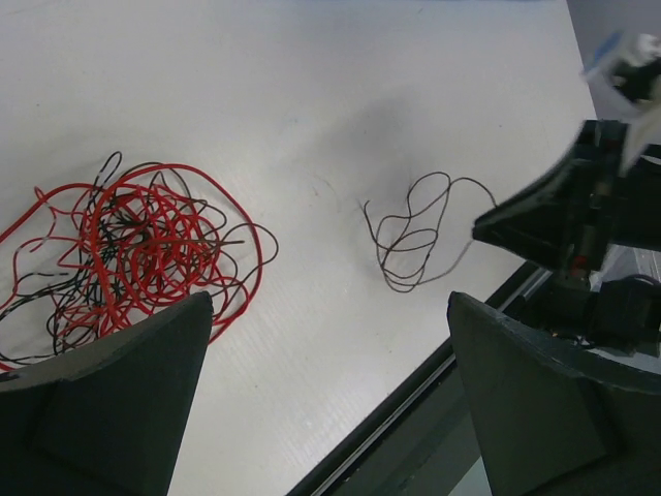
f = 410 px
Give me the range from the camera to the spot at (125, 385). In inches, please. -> 3.4
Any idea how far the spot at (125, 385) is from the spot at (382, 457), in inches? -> 16.4
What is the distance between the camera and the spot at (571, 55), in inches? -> 23.3
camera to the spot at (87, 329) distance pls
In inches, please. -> 11.6
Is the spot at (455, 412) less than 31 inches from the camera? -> yes
